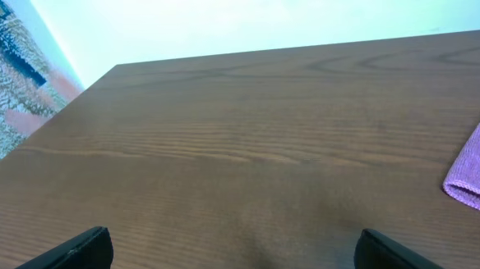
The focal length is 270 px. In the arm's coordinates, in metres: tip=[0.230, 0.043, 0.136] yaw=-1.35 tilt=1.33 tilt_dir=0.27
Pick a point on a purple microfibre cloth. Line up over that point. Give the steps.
Purple microfibre cloth: at (468, 179)
Going straight down, the gripper lands: below the picture
Gap right in the picture ≈ 0.205 m
Gap up in the picture ≈ 0.122 m
Picture right, in the arm's axes = (cos(yaw), sin(yaw)) = (cos(-1.35), sin(-1.35)) = (0.219, -0.976)
Picture up, in the arm's axes = (-sin(yaw), cos(yaw)) = (0.976, 0.219)
Move = gap right × picture right + gap up × picture up = 0.205 × (0.219, -0.976) + 0.122 × (0.976, 0.219) = (0.164, -0.173) m
Target = tip + move = (0.230, 0.043) + (0.164, -0.173) = (0.394, -0.130) m
Distance to move = √(0.164² + (-0.173)²) = 0.238 m
Lined up before moving (within 0.02 m)? 0.238 ≥ 0.02, so no
